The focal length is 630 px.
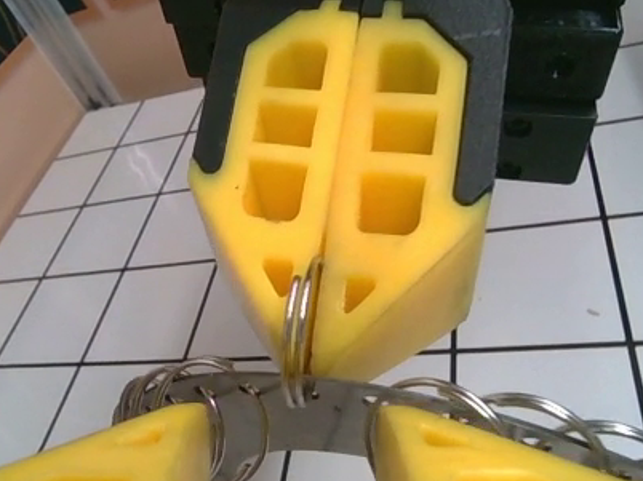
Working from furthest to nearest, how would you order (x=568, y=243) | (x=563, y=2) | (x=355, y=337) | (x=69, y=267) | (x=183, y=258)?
(x=69, y=267) → (x=183, y=258) → (x=568, y=243) → (x=563, y=2) → (x=355, y=337)

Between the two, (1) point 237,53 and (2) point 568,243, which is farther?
(2) point 568,243

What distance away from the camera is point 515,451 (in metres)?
0.08

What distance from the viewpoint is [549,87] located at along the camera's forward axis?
147 mm

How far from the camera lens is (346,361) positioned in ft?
0.33

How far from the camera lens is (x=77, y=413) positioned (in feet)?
1.56

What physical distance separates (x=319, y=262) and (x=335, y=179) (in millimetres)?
14

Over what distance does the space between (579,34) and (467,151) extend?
0.05 m

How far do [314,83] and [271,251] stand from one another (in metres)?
0.04

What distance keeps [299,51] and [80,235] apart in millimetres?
579

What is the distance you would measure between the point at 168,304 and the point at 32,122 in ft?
1.40

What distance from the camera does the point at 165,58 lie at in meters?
0.84

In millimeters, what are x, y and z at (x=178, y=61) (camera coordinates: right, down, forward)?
(-196, -246, 844)

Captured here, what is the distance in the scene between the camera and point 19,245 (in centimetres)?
66.5

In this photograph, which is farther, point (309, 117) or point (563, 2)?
point (563, 2)

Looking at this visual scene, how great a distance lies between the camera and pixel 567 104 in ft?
0.49

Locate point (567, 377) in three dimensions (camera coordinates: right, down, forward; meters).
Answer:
(0.139, 0.078, 0.373)

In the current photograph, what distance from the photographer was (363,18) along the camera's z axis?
112 millimetres

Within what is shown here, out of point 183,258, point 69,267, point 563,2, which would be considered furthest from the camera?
point 69,267

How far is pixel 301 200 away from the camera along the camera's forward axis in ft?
0.36

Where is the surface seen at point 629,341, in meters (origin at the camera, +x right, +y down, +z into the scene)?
(0.176, 0.057, 0.375)

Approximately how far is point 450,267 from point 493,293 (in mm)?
339

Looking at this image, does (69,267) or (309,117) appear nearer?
(309,117)
